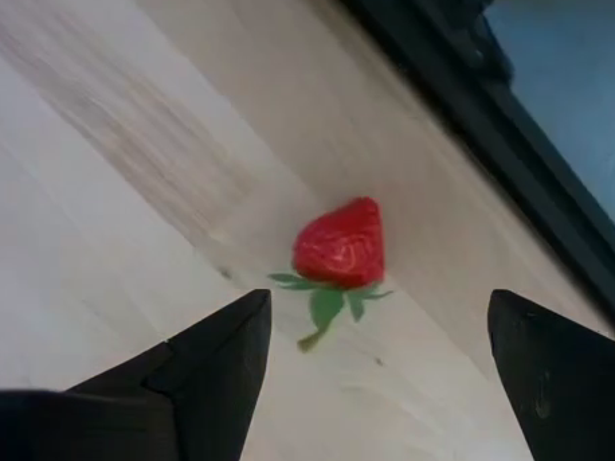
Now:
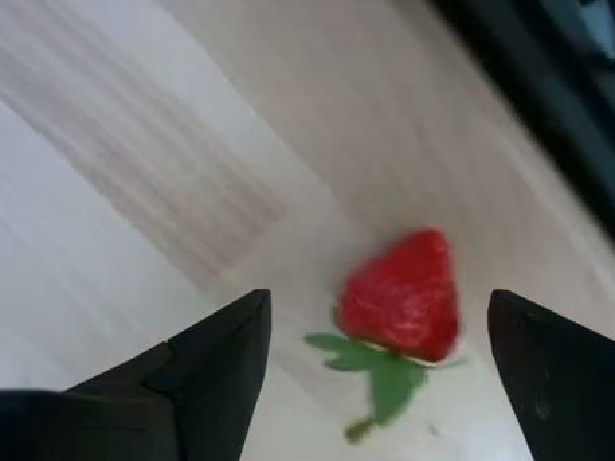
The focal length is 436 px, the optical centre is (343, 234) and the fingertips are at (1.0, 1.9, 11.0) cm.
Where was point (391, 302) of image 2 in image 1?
[331, 244]
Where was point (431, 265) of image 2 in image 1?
[365, 221]
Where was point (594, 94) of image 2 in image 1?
[484, 96]
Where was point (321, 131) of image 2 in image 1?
[283, 124]
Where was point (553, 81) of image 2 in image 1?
[453, 86]
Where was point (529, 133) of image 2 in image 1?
[441, 127]
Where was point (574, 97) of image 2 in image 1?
[470, 99]
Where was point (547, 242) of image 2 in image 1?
[458, 206]
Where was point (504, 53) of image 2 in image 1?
[414, 67]
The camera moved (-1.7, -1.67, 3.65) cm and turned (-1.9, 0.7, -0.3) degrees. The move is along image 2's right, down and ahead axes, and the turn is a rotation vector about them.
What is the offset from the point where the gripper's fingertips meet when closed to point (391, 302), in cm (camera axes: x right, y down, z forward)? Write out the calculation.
Match in image 1: (331, 244)
Lens distortion: small
Corrected for the turn = (331, 244) rotated by (1.9, -0.7, 0.3) degrees = (326, 229)
Shift in y = 229 - 302 = -73 px
Pixels from centre = 229 - 234 = -5 px
Depth = (focal length * move down - pixels from centre * move ahead) / shift = (436 * (-1.67) - (-5) * 3.65) / (-73) = (-728.12 - (-18.25)) / (-73) = -709.87 / (-73) = 9.7 cm
Right of the camera = (x - centre x) * depth / focal length = (391 - 343) * 9.7 / 436 = 1.1 cm
Down from the camera = (y - centre y) * depth / focal length = (302 - 234) * 9.7 / 436 = 1.5 cm
From the fingertips = (right, down, depth) - fingertips = (1.1, 1.5, 9.7) - (1.0, 1.9, 11.0) = (0.1, -0.4, -1.3) cm
Would the fingertips close on that exact spot? yes
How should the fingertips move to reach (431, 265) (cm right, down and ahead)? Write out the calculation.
Match in image 1: (365, 221)
Lens distortion: small
Corrected for the turn = (365, 221) rotated by (1.9, -0.7, 0.3) degrees = (360, 207)
Shift in x = 360 - 431 = -71 px
Pixels from centre = 360 - 343 = 17 px
Depth = (focal length * move right - pixels from centre * move ahead) / shift = (436 * (-1.7) - 17 * 3.65) / (-71) = (-741.2 - 62.05) / (-71) = -803.25 / (-71) = 11.3 cm
Right of the camera = (x - centre x) * depth / focal length = (431 - 343) * 11.3 / 436 = 2.3 cm
Down from the camera = (y - centre y) * depth / focal length = (265 - 234) * 11.3 / 436 = 0.8 cm
From the fingertips = (right, down, depth) - fingertips = (2.3, 0.8, 11.3) - (1.0, 1.9, 11.0) = (1.3, -1.1, 0.3) cm
Would the fingertips close on that exact spot? maybe
